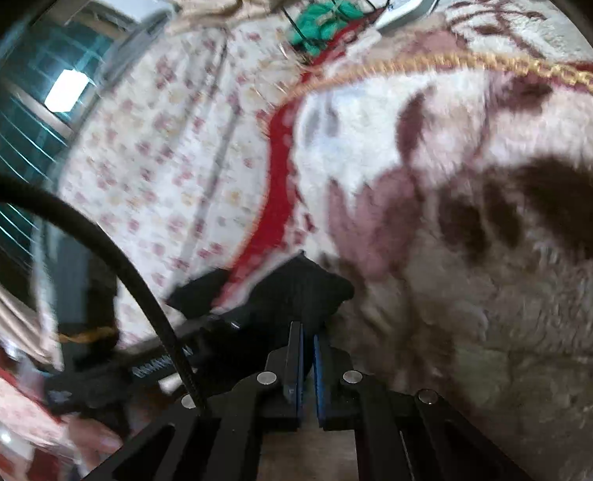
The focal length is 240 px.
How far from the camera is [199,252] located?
0.418 m

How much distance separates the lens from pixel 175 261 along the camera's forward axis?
0.422 meters

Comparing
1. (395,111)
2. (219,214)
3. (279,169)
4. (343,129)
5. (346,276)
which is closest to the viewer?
(395,111)

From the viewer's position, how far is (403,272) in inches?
3.51

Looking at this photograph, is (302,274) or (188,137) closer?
(302,274)

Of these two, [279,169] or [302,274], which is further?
[279,169]

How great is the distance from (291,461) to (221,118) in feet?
1.584

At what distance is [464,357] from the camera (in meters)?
0.057

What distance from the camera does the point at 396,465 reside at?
0.035 meters

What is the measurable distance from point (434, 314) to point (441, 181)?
0.045 m

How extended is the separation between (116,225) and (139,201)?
90mm

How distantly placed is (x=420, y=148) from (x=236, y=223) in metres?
0.368

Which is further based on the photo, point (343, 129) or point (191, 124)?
point (191, 124)

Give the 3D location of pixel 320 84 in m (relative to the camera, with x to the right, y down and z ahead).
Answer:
(0.019, -0.136, 0.178)

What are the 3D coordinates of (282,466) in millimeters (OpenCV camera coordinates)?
(-10, 140, 101)

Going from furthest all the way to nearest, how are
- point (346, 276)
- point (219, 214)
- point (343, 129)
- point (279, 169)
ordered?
point (219, 214) → point (279, 169) → point (346, 276) → point (343, 129)

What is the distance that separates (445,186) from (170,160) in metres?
0.509

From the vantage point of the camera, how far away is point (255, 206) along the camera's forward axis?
1.321 ft

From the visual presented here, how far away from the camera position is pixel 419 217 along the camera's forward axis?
0.250 ft

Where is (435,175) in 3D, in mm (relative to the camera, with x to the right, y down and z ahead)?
(44, -22, 67)

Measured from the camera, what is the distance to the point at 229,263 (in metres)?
0.427

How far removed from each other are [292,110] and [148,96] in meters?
0.378

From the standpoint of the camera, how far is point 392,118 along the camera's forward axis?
88 mm
